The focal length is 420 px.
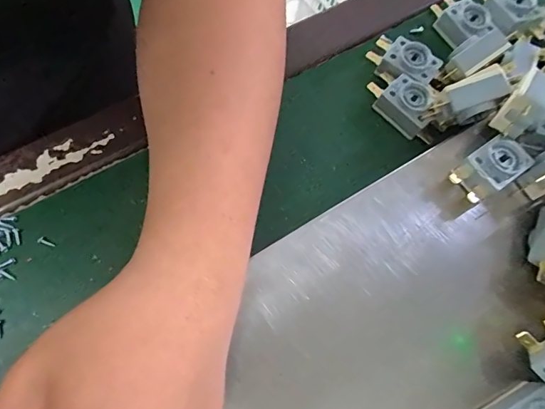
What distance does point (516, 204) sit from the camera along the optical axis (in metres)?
0.275

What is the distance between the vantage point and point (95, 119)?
0.876 ft

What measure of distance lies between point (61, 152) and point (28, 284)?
0.085 meters

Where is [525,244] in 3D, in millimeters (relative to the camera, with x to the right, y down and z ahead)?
(148, 24, 258)

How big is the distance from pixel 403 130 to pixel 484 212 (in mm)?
78

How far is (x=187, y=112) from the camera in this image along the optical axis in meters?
0.216

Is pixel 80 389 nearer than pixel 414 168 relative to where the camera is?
Yes

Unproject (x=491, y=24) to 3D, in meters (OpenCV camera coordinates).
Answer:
(0.158, -0.131, 0.322)

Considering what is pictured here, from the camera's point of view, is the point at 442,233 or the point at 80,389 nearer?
the point at 80,389

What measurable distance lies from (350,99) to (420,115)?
0.050 meters

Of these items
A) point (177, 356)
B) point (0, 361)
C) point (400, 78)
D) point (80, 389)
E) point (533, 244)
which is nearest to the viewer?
point (80, 389)

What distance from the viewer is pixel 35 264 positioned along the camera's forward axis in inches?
9.16

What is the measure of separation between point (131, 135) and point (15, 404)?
17.1cm

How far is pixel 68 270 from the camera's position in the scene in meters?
0.236

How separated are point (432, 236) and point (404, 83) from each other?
11.3cm

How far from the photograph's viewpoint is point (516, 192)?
10.76 inches

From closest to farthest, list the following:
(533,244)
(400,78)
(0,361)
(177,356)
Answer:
(177,356) → (0,361) → (533,244) → (400,78)

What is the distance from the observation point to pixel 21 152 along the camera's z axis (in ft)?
0.830

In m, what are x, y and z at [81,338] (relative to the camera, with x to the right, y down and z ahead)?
(-0.071, 0.050, 0.147)

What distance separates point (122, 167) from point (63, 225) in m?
0.051

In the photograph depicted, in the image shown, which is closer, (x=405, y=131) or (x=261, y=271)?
(x=261, y=271)

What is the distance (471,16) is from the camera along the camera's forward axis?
32.4 cm

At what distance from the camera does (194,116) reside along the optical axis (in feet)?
0.693
